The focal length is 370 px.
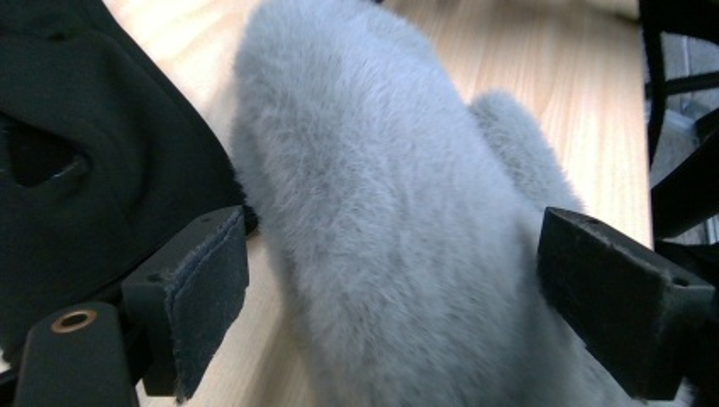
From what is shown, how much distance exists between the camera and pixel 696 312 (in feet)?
0.200

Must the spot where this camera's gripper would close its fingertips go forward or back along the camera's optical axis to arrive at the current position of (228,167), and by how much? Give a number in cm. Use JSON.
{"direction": "forward", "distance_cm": 2.1}

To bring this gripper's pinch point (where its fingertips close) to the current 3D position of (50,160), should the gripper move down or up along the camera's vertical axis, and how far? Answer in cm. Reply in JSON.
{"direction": "up", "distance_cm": 2.3}

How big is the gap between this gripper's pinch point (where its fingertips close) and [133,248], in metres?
0.082

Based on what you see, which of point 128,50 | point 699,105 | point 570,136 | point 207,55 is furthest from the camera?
point 699,105

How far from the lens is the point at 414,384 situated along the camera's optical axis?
80mm

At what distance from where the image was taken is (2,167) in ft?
0.389

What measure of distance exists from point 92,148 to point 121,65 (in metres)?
0.042

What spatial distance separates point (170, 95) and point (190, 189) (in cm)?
4.5

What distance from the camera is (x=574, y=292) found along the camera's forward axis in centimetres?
8.4

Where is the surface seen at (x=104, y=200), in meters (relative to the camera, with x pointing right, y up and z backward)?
(-0.086, 0.001, -0.123)

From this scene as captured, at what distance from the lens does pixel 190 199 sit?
128mm

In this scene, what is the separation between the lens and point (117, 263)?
113mm

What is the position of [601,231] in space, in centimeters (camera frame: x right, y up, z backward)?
(5.3, -0.6, -8.0)

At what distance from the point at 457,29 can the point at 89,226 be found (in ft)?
0.686

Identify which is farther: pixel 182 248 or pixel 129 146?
pixel 129 146

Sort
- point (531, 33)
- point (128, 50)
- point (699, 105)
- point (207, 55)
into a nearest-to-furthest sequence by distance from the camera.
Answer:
1. point (128, 50)
2. point (207, 55)
3. point (531, 33)
4. point (699, 105)

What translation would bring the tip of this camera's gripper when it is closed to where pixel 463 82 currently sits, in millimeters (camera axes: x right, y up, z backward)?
(48, 75, -89)

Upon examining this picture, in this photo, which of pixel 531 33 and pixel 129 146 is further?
pixel 531 33

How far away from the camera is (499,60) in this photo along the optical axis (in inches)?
8.47

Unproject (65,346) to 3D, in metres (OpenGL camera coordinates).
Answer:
(-0.042, -0.020, -0.052)

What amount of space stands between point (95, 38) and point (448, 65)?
0.169m

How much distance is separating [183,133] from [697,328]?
153 millimetres

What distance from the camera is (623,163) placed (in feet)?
0.661

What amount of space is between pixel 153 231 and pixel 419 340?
9.2cm

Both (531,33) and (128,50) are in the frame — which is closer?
(128,50)

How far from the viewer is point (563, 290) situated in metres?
0.088
